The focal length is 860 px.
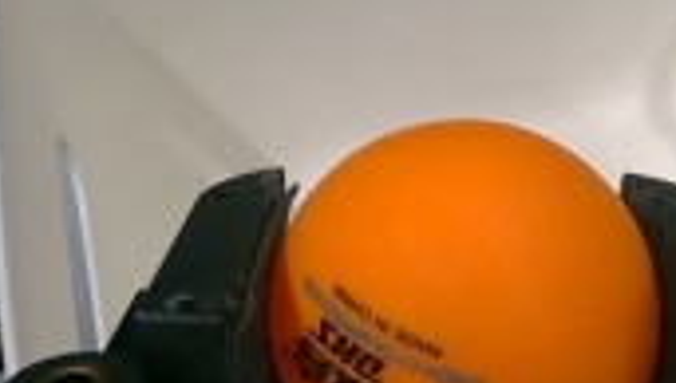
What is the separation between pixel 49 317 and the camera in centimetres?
16.3

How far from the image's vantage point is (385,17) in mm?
284

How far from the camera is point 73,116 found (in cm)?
22.6

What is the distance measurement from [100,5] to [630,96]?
0.692 ft

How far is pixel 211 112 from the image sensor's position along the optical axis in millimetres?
293

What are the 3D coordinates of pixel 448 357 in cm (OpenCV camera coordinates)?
(0.8, 1.2, 6.4)

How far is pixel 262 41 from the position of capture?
27.6 cm

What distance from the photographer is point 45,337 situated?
0.158 meters

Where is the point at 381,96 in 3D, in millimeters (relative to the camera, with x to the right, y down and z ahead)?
(16, -35, 314)

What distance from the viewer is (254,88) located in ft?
0.956

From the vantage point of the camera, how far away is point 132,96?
0.859 feet

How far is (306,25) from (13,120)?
12.0 cm

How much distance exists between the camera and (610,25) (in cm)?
31.6

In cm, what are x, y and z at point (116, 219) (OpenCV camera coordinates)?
(-6.2, 0.8, 24.4)

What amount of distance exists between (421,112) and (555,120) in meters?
0.057
